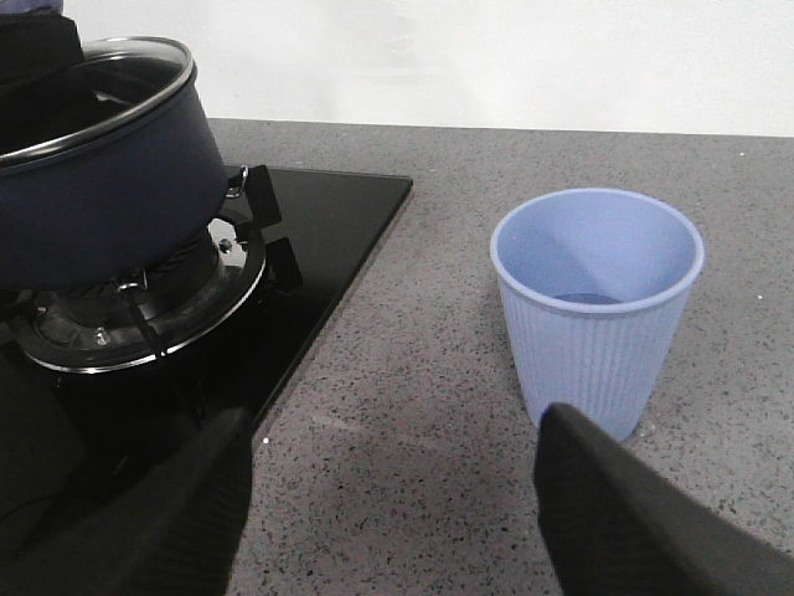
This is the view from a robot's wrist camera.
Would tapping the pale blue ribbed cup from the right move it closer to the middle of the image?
yes
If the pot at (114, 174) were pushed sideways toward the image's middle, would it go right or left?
right
